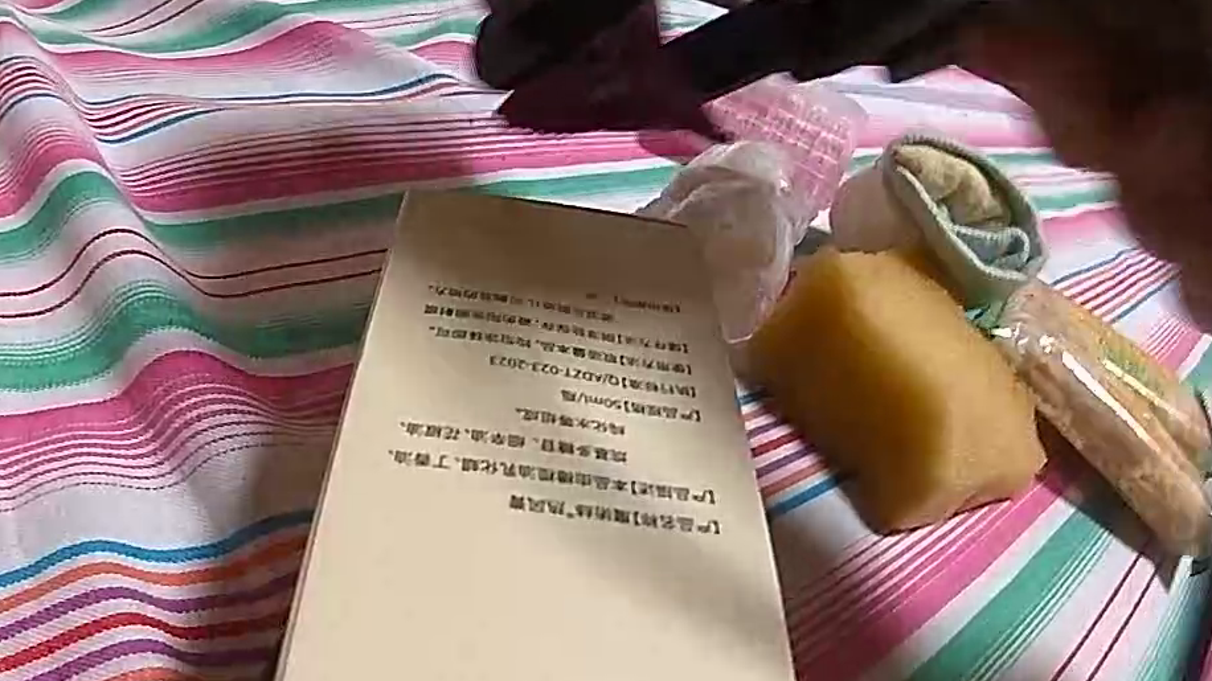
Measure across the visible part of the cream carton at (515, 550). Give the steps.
Real span: about 5.1 cm
Endpoints: (314, 519), (782, 593)
Apparent span = sqrt((782 - 314)^2 + (593 - 519)^2) = 474 px
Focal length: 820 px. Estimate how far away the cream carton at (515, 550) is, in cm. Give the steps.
Distance = focal length * real span / apparent span = 820 * 5.1 / 474 = 8.8 cm
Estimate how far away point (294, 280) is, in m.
0.187
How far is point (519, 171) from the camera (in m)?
0.247
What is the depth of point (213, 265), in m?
0.184
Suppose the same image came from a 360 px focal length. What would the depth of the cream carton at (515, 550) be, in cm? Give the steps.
Distance = focal length * real span / apparent span = 360 * 5.1 / 474 = 3.9 cm
